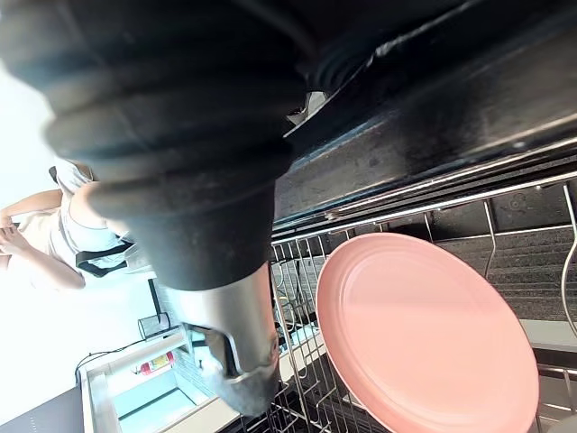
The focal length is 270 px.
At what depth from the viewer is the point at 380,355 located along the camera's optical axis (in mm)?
307

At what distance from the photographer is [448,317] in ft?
0.773

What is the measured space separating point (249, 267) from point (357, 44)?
5.4 cm

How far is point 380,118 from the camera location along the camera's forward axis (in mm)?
70

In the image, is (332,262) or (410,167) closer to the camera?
(410,167)

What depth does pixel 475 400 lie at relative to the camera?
22.6cm

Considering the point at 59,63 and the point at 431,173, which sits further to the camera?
the point at 431,173

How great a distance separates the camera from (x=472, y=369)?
22.6 centimetres

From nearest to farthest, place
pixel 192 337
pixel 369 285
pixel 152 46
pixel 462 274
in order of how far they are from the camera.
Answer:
pixel 152 46
pixel 192 337
pixel 462 274
pixel 369 285

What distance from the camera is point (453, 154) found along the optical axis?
0.063 m

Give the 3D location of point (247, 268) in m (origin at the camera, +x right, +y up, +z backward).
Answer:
(-0.008, -0.010, -0.063)

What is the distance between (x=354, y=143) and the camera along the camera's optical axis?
11.0cm

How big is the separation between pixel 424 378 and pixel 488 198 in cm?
18.8

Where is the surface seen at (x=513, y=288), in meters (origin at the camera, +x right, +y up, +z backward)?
(0.180, -0.047, -0.208)

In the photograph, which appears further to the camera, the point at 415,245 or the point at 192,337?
the point at 415,245

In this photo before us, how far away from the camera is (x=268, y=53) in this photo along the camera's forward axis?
0.048 metres

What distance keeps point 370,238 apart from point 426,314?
88mm

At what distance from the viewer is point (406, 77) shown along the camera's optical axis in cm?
6.0

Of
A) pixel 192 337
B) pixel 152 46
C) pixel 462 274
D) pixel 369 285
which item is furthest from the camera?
pixel 369 285

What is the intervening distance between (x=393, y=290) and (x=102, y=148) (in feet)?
0.927

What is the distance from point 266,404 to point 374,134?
9.0cm

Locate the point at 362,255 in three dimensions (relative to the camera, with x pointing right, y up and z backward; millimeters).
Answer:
(85, -29, -282)
